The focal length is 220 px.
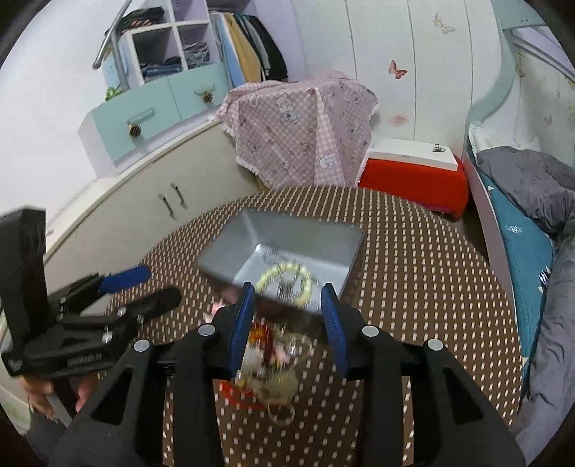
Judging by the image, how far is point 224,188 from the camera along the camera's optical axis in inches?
40.32

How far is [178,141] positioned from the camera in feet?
2.466

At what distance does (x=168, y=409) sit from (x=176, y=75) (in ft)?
3.596

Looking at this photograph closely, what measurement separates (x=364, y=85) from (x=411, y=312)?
147.6 cm

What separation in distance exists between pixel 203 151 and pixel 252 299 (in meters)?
0.923

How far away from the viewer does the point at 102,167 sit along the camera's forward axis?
2.261 feet

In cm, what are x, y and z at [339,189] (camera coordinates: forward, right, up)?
(36.7, 9.1, 7.8)

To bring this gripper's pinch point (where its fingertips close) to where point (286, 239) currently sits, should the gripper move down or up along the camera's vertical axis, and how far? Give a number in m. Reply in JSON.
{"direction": "up", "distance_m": 0.031}

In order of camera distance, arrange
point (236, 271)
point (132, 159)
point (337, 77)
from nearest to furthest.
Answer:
point (236, 271)
point (132, 159)
point (337, 77)

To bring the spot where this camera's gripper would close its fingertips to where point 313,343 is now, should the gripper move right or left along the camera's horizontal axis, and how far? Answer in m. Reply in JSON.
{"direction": "right", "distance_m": 0.024}

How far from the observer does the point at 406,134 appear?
48.96 inches

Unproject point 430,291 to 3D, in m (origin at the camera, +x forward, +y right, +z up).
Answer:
(0.199, 0.156, -0.061)

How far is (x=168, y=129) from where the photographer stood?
78.0 centimetres

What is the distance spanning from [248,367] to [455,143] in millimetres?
1648

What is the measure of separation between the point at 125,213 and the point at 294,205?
0.623 metres

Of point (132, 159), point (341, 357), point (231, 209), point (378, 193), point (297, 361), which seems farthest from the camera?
point (132, 159)

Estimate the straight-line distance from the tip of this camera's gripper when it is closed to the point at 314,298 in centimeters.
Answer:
10.2

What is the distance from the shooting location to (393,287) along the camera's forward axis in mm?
215

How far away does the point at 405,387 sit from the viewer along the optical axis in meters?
0.137

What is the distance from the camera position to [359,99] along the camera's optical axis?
3.321 feet

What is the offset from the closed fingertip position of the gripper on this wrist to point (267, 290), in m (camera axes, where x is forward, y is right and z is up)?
(0.114, -0.022, -0.026)

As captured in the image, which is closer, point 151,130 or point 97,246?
point 97,246

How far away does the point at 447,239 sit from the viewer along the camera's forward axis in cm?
23.9

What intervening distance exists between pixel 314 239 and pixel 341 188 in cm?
16.7

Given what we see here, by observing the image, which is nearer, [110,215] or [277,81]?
[110,215]

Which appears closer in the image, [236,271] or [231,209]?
[236,271]

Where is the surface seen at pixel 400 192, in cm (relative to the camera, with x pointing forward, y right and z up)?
(119.1, 67.9, 25.3)
